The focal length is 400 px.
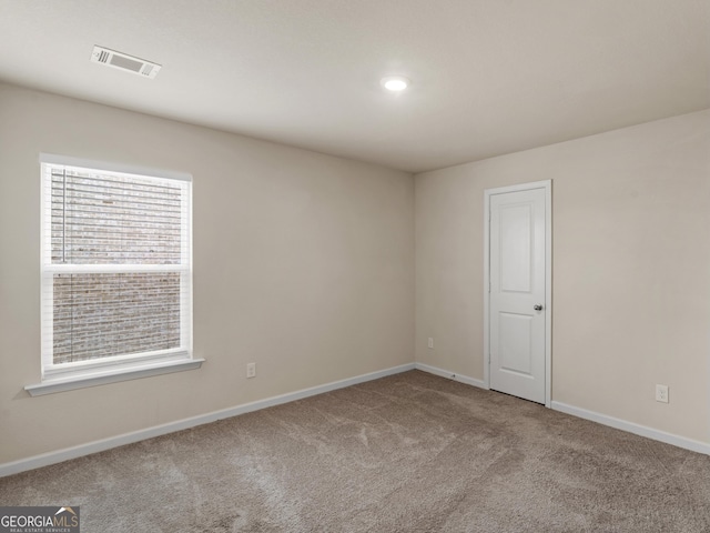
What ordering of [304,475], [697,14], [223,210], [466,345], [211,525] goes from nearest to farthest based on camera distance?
1. [697,14]
2. [211,525]
3. [304,475]
4. [223,210]
5. [466,345]

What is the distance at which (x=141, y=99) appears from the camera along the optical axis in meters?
2.73

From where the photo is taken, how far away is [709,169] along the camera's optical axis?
2.82 m

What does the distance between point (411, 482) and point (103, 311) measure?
2411 millimetres

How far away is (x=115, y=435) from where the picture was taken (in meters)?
2.91

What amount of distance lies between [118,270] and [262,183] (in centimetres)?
139

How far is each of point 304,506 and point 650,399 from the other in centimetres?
272

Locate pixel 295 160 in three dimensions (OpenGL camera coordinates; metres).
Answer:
(-0.57, 1.02, -3.89)

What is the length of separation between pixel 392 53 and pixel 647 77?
1.52m

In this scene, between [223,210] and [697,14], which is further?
[223,210]

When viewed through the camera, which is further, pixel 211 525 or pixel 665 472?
pixel 665 472

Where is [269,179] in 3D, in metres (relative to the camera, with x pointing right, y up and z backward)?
(-0.79, 0.80, -3.71)

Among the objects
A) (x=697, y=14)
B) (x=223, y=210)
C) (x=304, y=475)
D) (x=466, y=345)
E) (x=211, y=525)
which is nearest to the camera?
(x=697, y=14)

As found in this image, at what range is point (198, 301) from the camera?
3.29m

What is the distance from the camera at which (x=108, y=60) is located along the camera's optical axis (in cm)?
217

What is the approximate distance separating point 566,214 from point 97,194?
380cm

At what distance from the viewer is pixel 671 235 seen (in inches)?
118

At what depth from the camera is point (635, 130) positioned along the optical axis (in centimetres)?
317

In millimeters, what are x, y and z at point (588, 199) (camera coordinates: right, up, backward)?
(2001, 575, -3453)

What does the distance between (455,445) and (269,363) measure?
177 centimetres

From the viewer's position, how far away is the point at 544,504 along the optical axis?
2.24m

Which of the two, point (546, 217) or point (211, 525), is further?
point (546, 217)

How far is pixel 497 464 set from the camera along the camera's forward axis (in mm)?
2676
